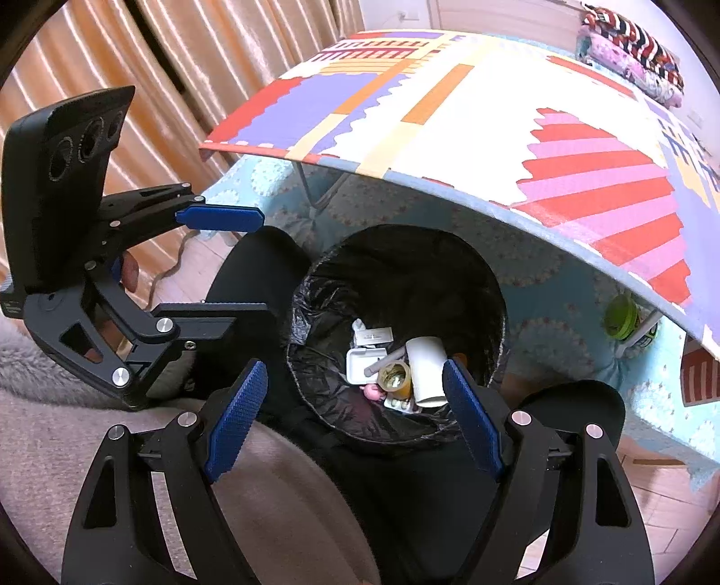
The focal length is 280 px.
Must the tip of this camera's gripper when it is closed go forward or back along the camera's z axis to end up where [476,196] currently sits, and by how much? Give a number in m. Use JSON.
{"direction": "forward", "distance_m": 0.045}

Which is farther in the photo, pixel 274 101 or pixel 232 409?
pixel 274 101

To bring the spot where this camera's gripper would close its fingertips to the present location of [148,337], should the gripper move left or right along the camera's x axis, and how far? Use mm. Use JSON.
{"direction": "left", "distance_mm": 79}

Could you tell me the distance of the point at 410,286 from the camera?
38.8cm

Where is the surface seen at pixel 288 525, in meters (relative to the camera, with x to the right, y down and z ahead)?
(-0.044, 0.145, 0.124)

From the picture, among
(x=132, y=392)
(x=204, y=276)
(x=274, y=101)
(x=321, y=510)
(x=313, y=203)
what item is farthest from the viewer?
(x=204, y=276)

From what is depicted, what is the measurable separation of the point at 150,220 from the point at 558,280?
0.515 m

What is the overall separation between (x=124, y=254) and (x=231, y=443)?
0.123 m

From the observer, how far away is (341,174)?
0.619 meters

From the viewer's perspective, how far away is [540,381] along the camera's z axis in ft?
1.131

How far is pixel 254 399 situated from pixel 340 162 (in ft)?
0.656

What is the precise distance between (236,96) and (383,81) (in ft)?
4.346

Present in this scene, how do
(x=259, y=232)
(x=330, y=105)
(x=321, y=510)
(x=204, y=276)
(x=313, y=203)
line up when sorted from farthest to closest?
(x=204, y=276) > (x=313, y=203) > (x=259, y=232) > (x=330, y=105) > (x=321, y=510)

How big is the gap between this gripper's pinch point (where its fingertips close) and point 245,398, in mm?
57

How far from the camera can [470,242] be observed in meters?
0.438

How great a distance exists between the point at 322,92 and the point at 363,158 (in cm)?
18.5

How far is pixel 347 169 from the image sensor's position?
21.6 centimetres

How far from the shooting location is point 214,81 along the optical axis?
0.941 m

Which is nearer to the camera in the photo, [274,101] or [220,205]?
[220,205]

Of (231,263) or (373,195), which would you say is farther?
(373,195)

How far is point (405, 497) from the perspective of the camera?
19.7cm

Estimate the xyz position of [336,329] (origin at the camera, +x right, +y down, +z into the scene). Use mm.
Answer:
(-33, 51, 393)

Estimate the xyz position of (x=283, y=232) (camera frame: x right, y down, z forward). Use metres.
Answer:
(-0.137, -0.110, 0.477)

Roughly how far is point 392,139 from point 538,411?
1.080 feet

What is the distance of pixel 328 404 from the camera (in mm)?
285

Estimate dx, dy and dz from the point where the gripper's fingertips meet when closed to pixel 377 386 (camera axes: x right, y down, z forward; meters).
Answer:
(0.025, 0.100, 0.263)

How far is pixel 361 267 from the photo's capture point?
0.351 m
